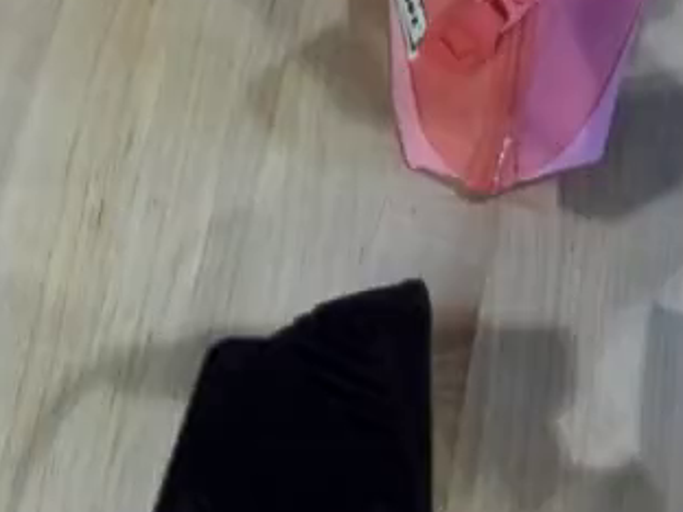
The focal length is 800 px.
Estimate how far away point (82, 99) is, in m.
0.306
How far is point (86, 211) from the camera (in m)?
0.298
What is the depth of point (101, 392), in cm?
28.6
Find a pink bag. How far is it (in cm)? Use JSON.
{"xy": [513, 22], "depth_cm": 22.3}
